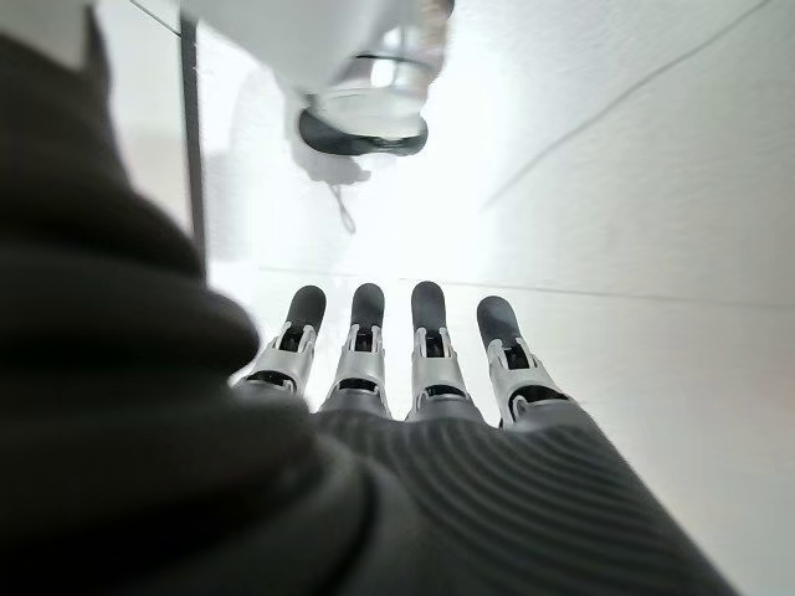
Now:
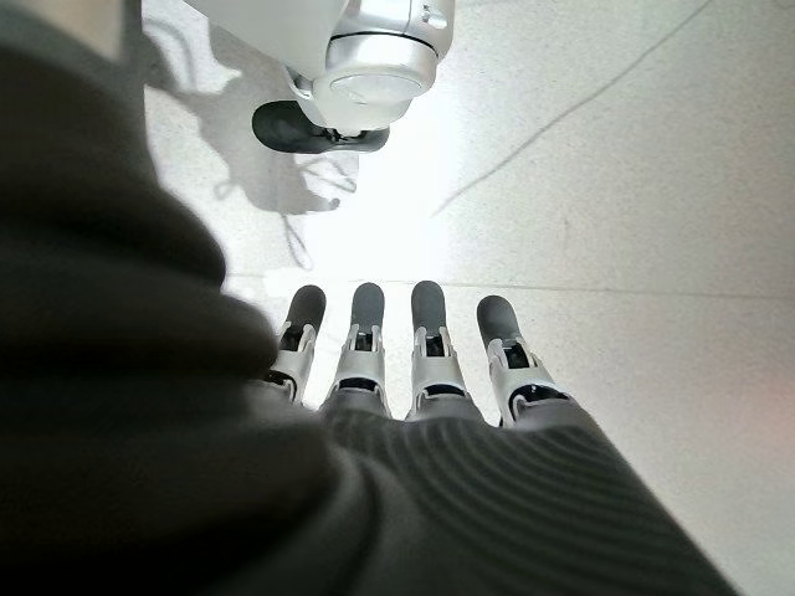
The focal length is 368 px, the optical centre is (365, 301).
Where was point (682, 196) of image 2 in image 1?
[742, 201]
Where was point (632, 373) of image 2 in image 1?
[669, 380]
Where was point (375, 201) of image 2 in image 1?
[415, 202]
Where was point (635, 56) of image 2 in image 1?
[701, 50]
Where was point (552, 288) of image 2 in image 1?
[590, 292]
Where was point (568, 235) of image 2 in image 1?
[612, 239]
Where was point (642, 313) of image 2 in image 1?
[686, 321]
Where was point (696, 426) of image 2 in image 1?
[732, 436]
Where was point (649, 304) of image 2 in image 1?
[694, 312]
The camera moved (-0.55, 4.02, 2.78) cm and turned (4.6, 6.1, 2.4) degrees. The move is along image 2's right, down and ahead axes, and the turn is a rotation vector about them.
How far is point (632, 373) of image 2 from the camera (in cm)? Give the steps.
In image 1: (669, 380)
Lens distortion: small
Without the rotation = (669, 380) rotated by (-4.6, -6.1, -2.4) degrees = (616, 393)
Disparity in y = 393 − 373 = 20 px
Pixels from centre = 393 − 301 = 92 px
Depth = (focal length × move down − pixels from centre × move ahead) / disparity = (368 × 4.02 − 92 × 2.78) / 20 = (1479.36 − 255.76) / 20 = 1223.6 / 20 = 61.2 cm
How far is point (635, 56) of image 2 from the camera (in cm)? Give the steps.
In image 1: (701, 50)
Lens distortion: too large to triangulate
Estimated depth ≈ 54.0 cm
